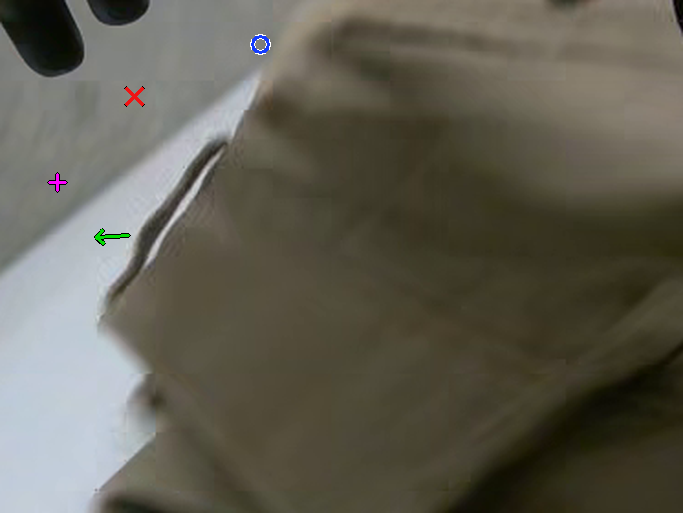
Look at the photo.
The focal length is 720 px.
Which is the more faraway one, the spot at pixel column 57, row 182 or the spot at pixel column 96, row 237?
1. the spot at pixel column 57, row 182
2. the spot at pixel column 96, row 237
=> 1.
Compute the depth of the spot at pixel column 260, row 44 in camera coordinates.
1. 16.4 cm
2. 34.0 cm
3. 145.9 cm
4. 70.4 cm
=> 4.
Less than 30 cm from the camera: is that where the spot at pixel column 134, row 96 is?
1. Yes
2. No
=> 2.
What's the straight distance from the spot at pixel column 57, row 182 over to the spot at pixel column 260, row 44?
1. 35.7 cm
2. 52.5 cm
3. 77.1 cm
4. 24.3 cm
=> 4.
